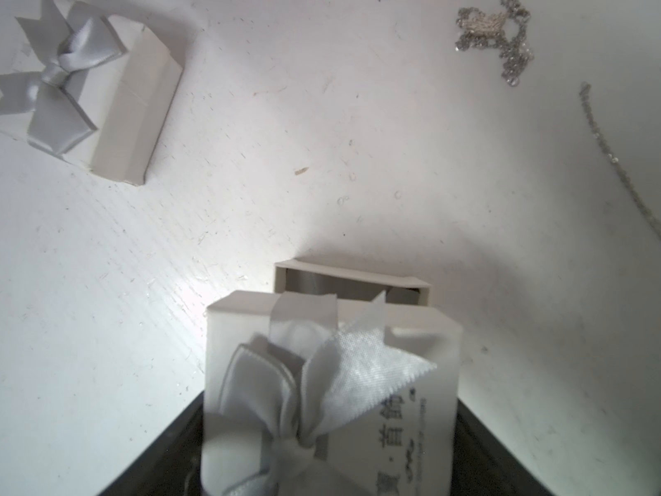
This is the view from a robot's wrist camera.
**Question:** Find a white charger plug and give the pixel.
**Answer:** not in view

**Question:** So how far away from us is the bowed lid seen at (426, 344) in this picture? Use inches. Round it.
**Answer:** 3

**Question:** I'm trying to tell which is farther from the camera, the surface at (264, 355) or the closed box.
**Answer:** closed box

